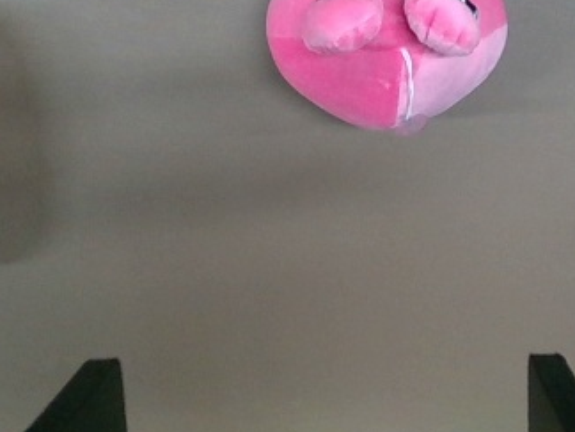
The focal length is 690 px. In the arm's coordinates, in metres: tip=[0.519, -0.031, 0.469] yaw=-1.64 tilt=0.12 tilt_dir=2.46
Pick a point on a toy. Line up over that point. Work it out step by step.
Toy: pixel (385, 25)
Where the gripper would land: (384, 99)
Gap right in the image ≈ 0.002 m
Gap up in the image ≈ 0.054 m
Image right, in the arm's axes = (cos(yaw), sin(yaw)) = (cos(-1.64), sin(-1.64)) = (-0.069, -0.998)
Image up, in the arm's axes = (-sin(yaw), cos(yaw)) = (0.998, -0.069)
Move = gap right × image right + gap up × image up = 0.002 × (-0.069, -0.998) + 0.054 × (0.998, -0.069) = (0.054, -0.006) m
New position = tip + move = (0.519, -0.031) + (0.054, -0.006) = (0.573, -0.037) m
Length of the move = √(0.054² + (-0.006)²) = 0.054 m
Lined up before the move (within 0.02 m)? 0.054 ≥ 0.02, so no
